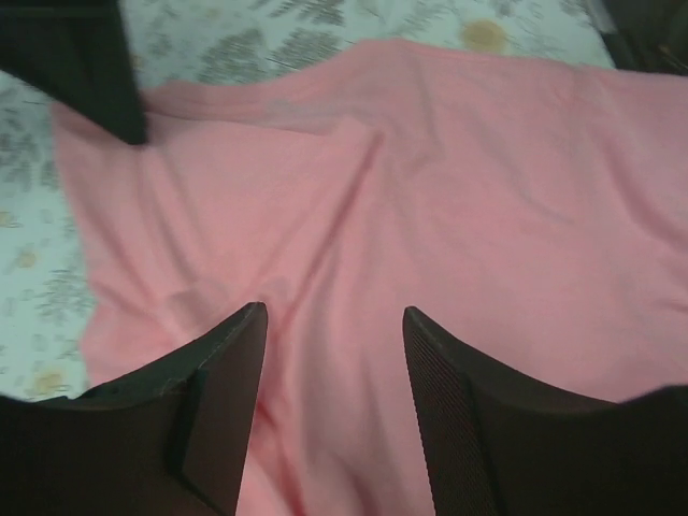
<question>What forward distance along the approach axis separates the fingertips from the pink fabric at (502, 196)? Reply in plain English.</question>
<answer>99 mm ahead.</answer>
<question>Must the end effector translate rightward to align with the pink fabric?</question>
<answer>yes</answer>
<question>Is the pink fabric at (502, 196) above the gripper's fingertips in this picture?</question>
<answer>Yes.</answer>
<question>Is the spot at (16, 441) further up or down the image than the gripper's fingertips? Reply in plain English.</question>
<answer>The spot at (16, 441) is further down in the image.</answer>
